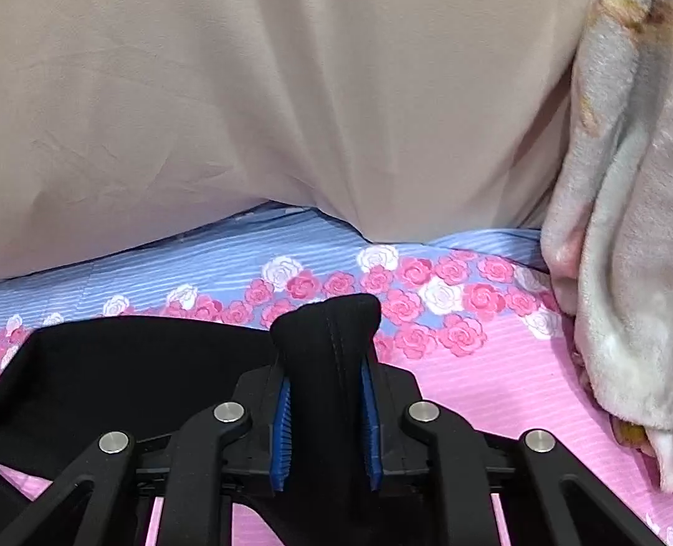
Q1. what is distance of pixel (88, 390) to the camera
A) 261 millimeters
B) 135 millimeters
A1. A) 261 millimeters

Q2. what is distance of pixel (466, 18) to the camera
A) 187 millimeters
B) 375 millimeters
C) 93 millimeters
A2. A) 187 millimeters

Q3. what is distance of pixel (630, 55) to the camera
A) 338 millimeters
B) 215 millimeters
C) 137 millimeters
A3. C) 137 millimeters

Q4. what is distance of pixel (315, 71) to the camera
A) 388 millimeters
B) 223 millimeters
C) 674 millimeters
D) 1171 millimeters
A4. B) 223 millimeters

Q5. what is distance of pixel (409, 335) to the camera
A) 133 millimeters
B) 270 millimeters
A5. B) 270 millimeters

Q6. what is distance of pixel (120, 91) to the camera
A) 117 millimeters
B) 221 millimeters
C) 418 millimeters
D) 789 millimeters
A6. B) 221 millimeters

